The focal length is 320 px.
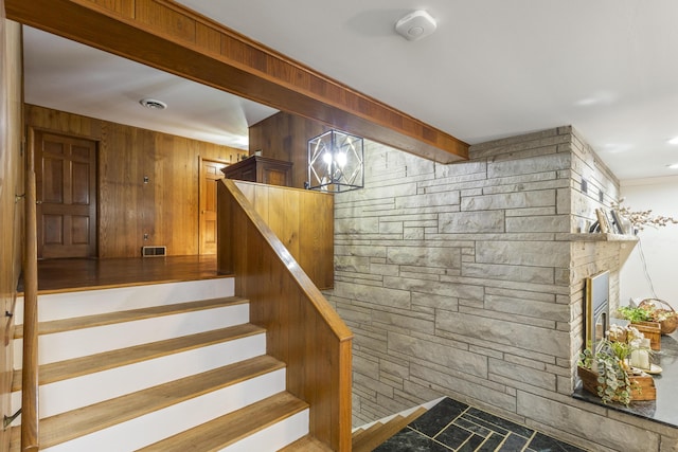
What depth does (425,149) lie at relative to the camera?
2627 mm

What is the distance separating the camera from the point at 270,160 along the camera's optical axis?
168 inches

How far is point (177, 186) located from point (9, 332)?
4.84 m

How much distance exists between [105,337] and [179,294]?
1.79ft

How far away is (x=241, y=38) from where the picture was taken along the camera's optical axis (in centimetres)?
140

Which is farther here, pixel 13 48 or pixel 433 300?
pixel 433 300

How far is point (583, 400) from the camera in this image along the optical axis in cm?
232

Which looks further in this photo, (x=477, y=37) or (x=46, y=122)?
(x=46, y=122)

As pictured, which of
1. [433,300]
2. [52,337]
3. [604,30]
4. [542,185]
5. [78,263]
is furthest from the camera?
[78,263]

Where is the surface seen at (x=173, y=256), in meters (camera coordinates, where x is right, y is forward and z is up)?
(-2.78, 5.34, -0.51)

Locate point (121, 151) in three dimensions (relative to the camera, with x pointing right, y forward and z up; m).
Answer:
(-3.56, 5.20, 1.21)

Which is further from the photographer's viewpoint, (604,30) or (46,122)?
(46,122)

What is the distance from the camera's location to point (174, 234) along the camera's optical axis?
5.71 m

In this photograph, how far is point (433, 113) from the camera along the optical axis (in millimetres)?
2275

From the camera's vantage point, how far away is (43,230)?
4684 millimetres

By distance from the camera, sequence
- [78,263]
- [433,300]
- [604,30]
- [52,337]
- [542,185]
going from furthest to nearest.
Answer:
[78,263] → [433,300] → [542,185] → [52,337] → [604,30]

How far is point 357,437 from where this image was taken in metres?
2.57

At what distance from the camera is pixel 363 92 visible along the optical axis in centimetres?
193

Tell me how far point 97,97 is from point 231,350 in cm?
413

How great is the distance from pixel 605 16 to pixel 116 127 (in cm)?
614

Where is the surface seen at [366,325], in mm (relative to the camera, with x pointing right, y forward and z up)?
(314, 3699, -1156)

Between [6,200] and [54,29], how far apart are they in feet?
2.82

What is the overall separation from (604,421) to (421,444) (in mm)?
1303
